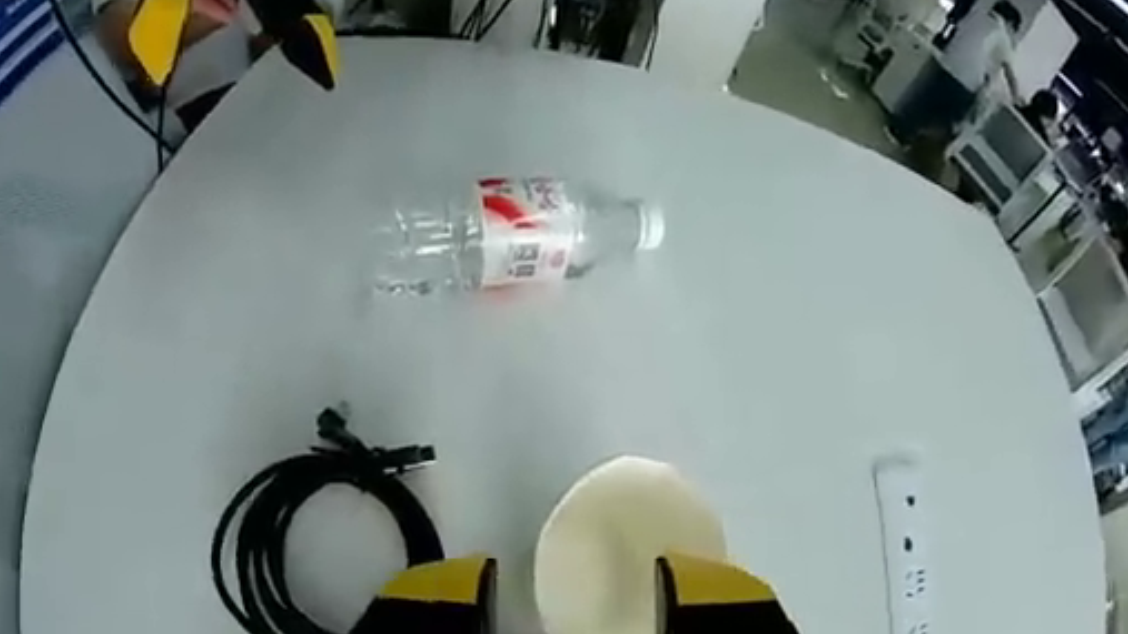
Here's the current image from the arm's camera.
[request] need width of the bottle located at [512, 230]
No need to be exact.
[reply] 6 cm.
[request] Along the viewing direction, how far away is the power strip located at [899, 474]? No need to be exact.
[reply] 27 cm.
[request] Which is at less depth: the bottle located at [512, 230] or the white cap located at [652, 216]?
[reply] The bottle.
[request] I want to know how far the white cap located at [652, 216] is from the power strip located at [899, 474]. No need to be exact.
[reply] 26 cm.
